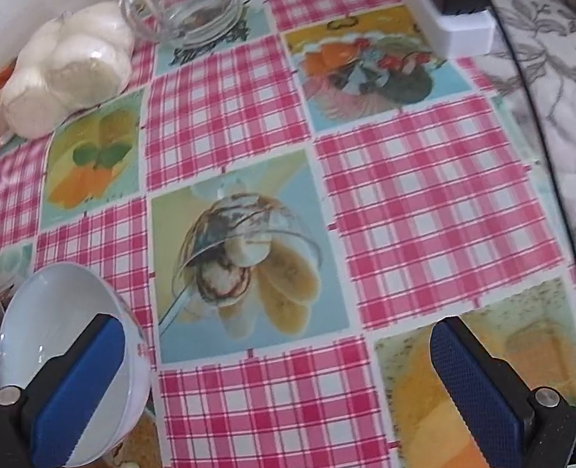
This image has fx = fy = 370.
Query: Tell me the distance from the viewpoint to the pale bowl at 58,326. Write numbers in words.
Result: twenty centimetres
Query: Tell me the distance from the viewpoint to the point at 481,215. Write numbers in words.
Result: nineteen centimetres
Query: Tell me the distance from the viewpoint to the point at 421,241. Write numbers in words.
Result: twenty centimetres
